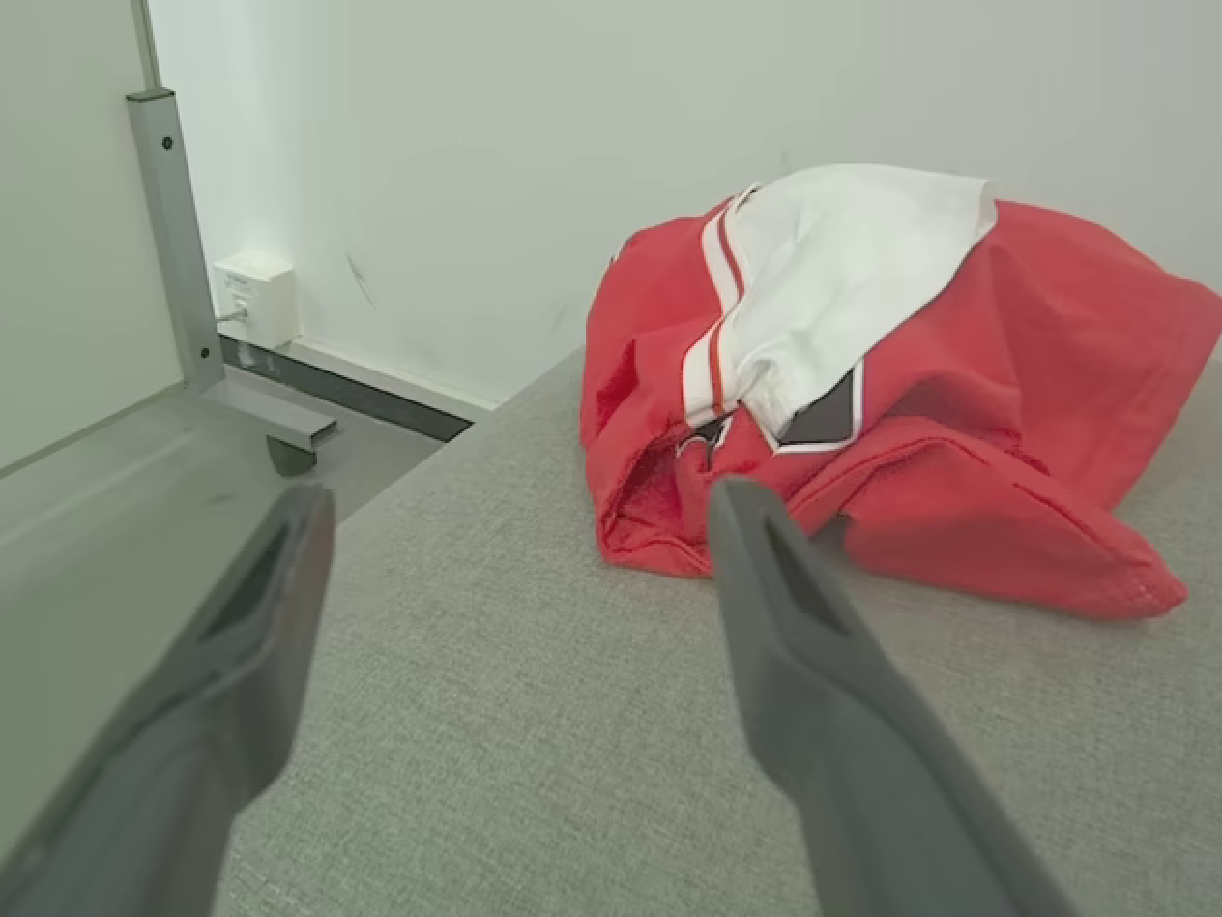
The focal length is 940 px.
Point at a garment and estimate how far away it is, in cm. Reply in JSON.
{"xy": [977, 440], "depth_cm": 28.9}
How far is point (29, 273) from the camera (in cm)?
82.9
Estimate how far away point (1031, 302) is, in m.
0.342
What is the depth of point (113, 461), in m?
1.096
